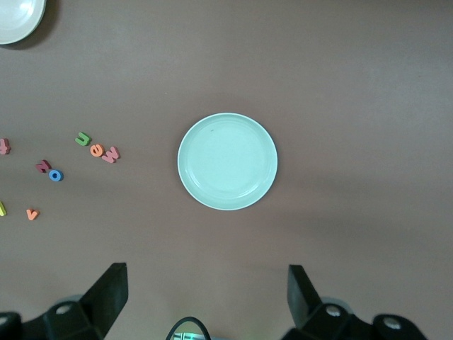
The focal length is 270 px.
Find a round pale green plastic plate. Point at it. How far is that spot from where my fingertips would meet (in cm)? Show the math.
Where the fingertips would meet: pixel (210, 270), depth ≈ 16.4 cm
Round pale green plastic plate: pixel (227, 155), depth ≈ 56.2 cm
Forward = object depth − fingertip depth = 56.2 − 16.4 = 39.8 cm
Right of the fingertips ≈ 0.9 cm
Down from the fingertips ≈ -9.2 cm
Straight-line distance = √(forward² + right² + down²) = √(39.8² + 0.9² + (-9.2)²) = 40.9 cm
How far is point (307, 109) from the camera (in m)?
0.537
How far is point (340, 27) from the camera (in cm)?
50.1
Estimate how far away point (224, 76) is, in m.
0.528
